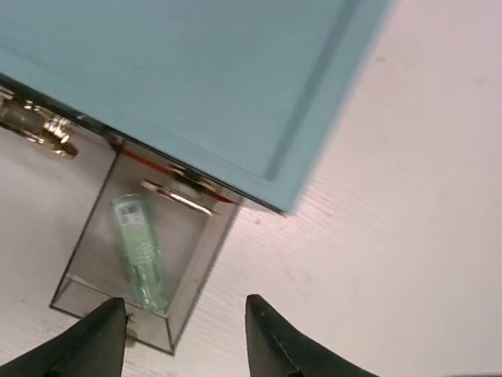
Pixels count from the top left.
> A crop window starts centred on the image; to bring it closer to the green tube, should it slide right or left?
left
> If this photo were placed immediately to the left of another photo, would the green tube be closer to the join than to this photo's outer edge?
no
